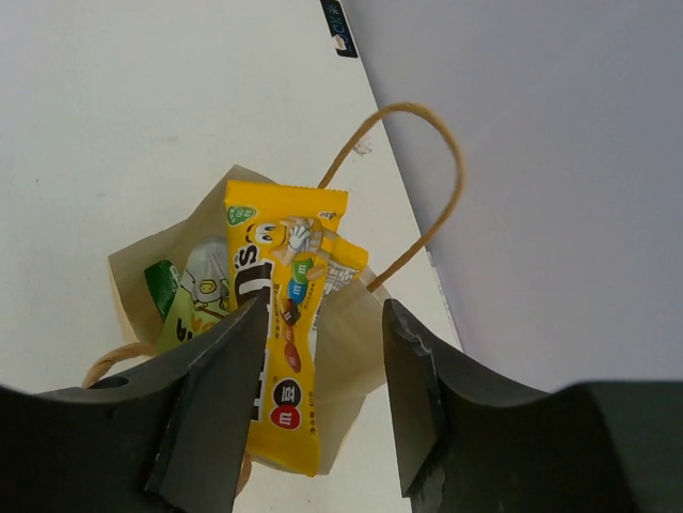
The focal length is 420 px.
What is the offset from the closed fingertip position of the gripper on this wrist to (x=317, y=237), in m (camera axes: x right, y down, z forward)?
(-0.006, -0.029, 0.055)

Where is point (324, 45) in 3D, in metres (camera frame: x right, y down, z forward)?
(-0.024, -0.309, 0.592)

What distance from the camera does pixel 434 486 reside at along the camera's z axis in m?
0.073

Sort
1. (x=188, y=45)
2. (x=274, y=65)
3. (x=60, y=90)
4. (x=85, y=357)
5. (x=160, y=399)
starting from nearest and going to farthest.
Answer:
(x=160, y=399)
(x=85, y=357)
(x=60, y=90)
(x=188, y=45)
(x=274, y=65)

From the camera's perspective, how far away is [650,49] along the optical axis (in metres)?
0.301

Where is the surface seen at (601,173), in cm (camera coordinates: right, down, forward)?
(21.4, -7.4, 34.2)

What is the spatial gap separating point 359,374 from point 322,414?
0.027 m

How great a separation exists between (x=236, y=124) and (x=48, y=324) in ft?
0.922

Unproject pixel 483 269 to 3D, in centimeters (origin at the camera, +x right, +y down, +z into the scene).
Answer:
(15.8, 0.8, 46.6)

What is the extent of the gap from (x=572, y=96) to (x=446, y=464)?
0.384m

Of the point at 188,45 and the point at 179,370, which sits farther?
the point at 188,45

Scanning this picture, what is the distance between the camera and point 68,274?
1.174 feet

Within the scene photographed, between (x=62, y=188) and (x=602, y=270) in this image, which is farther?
(x=62, y=188)

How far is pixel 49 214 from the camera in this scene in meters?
0.368

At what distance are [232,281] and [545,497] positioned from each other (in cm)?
17.4

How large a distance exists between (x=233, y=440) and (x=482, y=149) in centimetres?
42.1

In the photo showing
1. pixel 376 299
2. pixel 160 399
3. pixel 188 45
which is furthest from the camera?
pixel 188 45

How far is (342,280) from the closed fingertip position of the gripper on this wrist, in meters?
0.074

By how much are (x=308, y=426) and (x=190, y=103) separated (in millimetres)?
413

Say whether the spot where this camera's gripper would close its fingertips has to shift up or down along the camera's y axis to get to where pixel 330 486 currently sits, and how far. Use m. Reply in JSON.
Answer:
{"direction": "down", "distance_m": 0.190}

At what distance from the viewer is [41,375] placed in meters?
0.325

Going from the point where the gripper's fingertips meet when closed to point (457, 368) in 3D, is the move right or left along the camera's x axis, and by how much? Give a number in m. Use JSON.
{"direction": "right", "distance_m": 0.030}

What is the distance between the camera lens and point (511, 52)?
401 millimetres

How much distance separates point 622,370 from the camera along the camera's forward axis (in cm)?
34.5

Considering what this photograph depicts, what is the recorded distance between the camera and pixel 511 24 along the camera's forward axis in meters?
0.395

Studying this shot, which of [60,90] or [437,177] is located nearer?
[60,90]

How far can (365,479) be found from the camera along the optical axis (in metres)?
0.399
